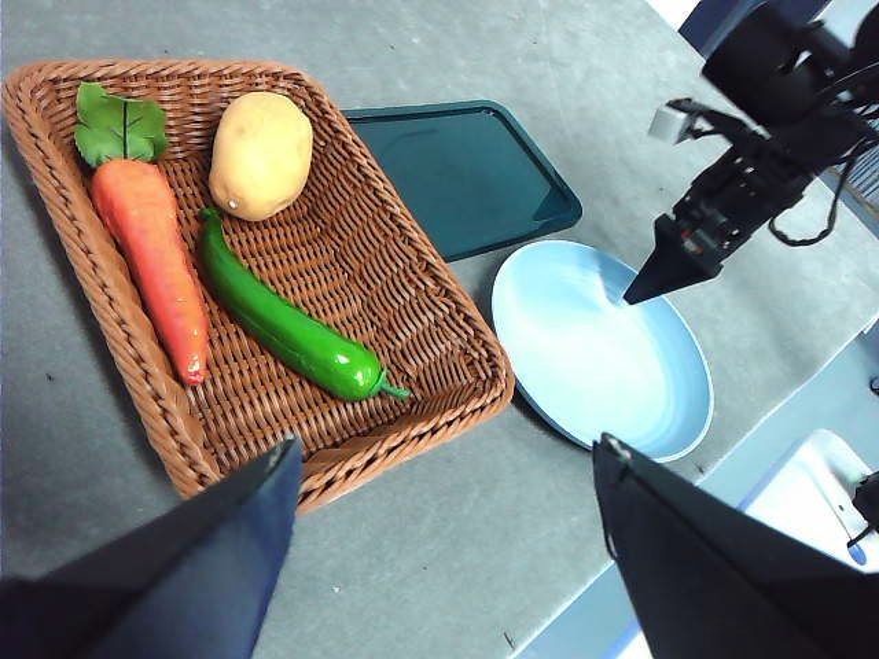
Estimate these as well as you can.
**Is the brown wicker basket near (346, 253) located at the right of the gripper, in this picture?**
no

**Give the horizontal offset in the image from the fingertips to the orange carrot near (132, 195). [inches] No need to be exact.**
Roughly 7 inches to the left.

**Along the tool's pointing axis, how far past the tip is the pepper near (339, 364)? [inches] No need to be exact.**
8 inches along the approach axis.

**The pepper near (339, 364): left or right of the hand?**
I'd say left.

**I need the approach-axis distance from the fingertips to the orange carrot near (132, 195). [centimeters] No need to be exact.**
Still 23 centimeters.

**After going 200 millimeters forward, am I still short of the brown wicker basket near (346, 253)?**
yes

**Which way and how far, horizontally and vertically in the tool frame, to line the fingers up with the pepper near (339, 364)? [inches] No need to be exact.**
To center the pepper near (339, 364) on the tool axis, the gripper moves 2 inches to the left and 3 inches down.

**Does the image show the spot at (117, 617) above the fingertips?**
No.

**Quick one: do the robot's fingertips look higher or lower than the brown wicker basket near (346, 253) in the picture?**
In the picture, the robot's fingertips appear lower than the brown wicker basket near (346, 253).

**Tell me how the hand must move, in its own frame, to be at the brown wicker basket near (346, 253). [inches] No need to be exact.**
The gripper should go 3 inches to the left, 1 inch down and 12 inches forward.

